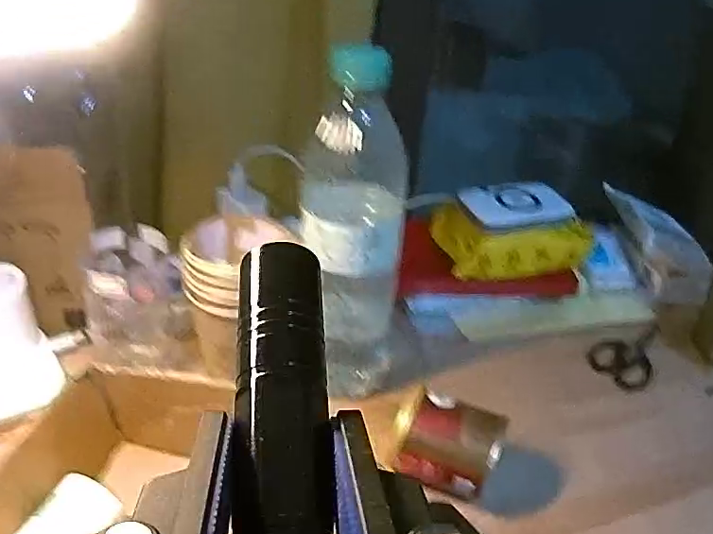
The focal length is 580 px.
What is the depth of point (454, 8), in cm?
55.2
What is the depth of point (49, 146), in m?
0.342
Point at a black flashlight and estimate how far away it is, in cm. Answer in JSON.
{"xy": [285, 451], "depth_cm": 11.3}
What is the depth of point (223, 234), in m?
0.386
